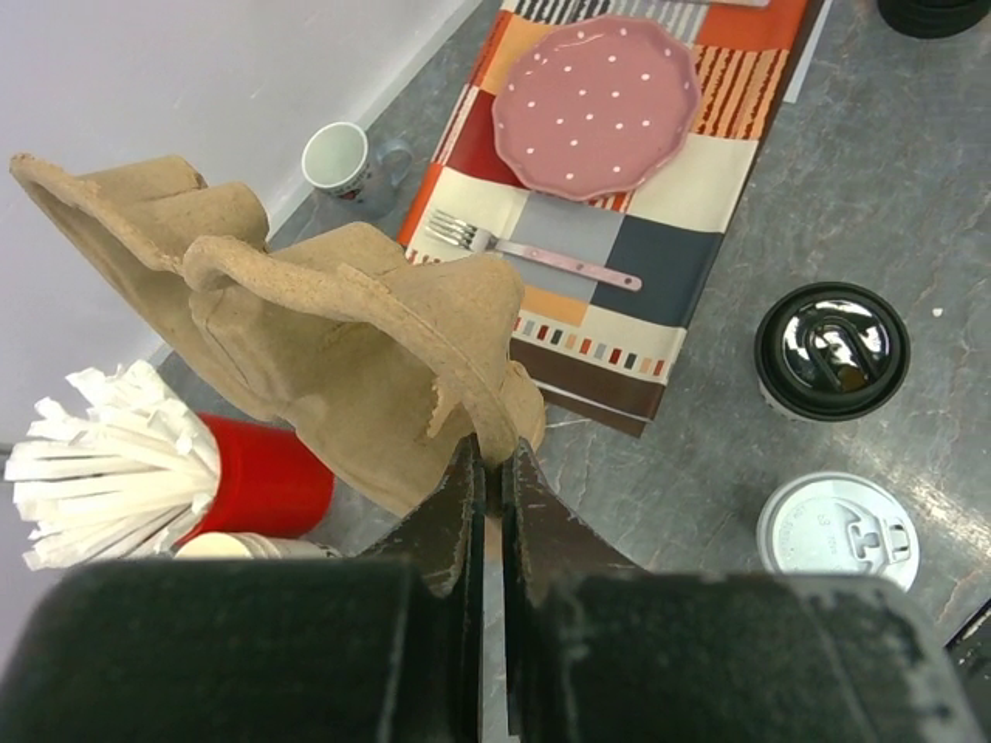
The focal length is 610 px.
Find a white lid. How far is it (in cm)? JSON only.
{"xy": [838, 531], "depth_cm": 37.0}
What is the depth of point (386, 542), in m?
0.09
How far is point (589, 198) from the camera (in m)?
0.55
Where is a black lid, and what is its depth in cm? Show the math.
Pixel: (832, 350)
Edges: (831, 282), (831, 421)
Size in the image = 421 - 282 = 139 px
True size ≈ 8.8 cm
Depth = focal length · true size / size in the image = 610 · 8.8 / 139 = 38.6 cm
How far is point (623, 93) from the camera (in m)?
0.58
